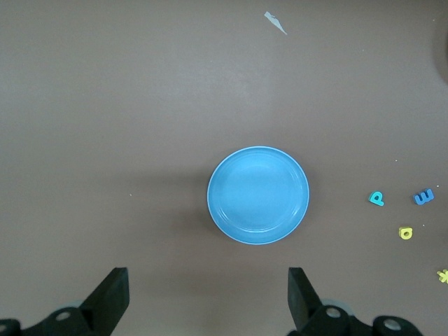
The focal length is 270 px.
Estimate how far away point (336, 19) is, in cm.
49.5
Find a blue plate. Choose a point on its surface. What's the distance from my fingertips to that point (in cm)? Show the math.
Where the fingertips would meet: pixel (209, 273), depth ≈ 16.4 cm
Blue plate: pixel (259, 189), depth ≈ 53.8 cm
Forward = object depth − fingertip depth = 53.8 − 16.4 = 37.4 cm
Right of the fingertips ≈ 7.6 cm
Down from the fingertips ≈ -2.6 cm
Total distance = √(forward² + right² + down²) = √(37.4² + 7.6² + (-2.6)²) = 38.3 cm
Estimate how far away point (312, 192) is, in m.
0.549
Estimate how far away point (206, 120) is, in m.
0.520
